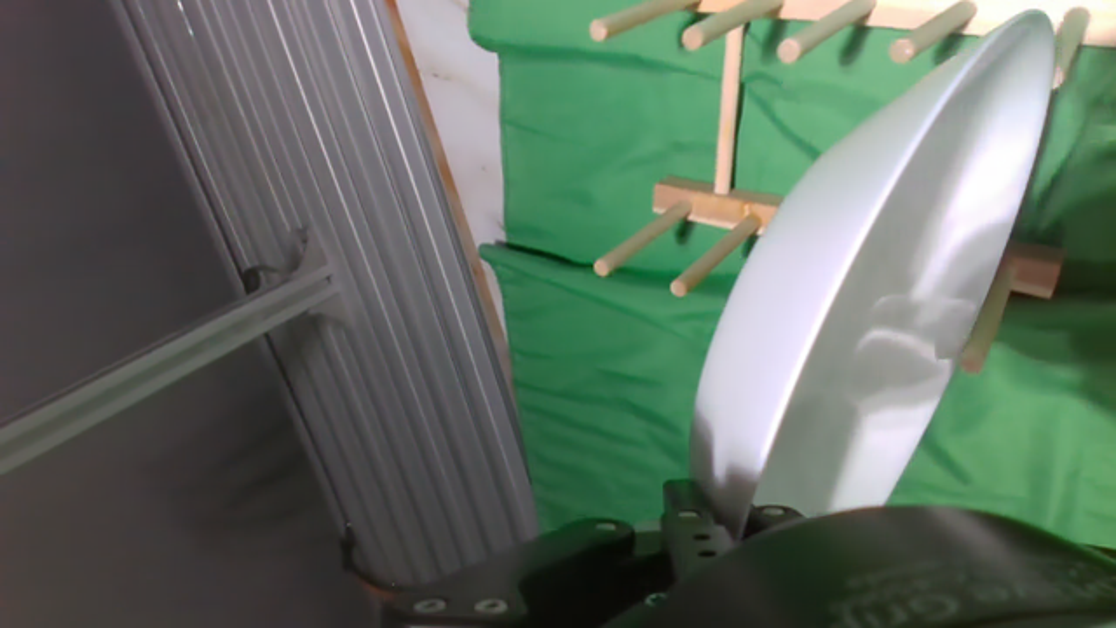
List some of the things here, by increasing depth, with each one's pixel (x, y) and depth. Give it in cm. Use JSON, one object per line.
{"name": "aluminum profile beam", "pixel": [28, 435], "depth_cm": 53.1}
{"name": "green cloth", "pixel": [605, 372], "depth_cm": 57.2}
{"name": "aluminum profile beam", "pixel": [288, 116], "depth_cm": 65.7}

